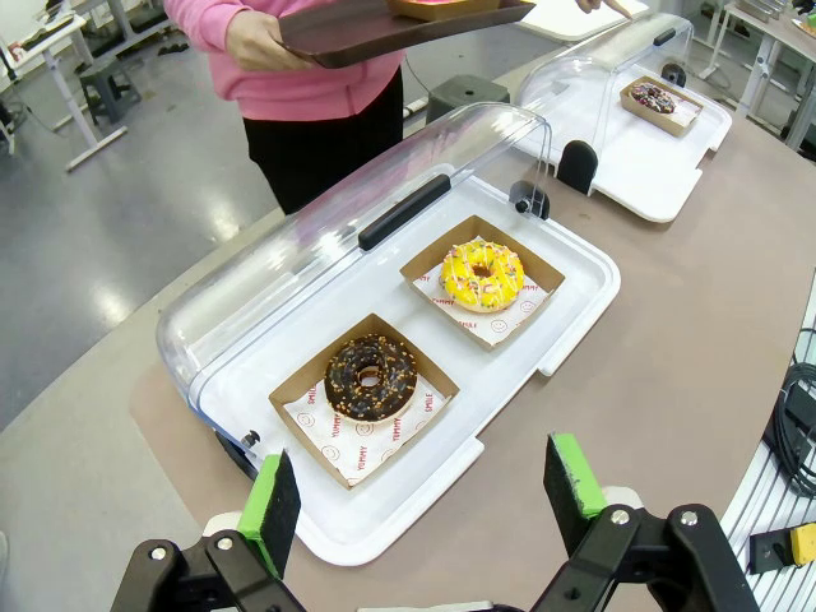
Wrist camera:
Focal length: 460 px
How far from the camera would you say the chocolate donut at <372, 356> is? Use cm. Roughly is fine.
46 centimetres.

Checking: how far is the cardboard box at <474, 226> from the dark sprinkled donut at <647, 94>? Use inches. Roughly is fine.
19 inches.

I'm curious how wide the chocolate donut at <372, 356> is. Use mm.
91 millimetres.

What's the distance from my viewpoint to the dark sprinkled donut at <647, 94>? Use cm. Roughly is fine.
71 centimetres.

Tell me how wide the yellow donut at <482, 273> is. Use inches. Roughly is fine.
4 inches.

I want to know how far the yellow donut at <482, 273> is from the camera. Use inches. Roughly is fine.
21 inches.

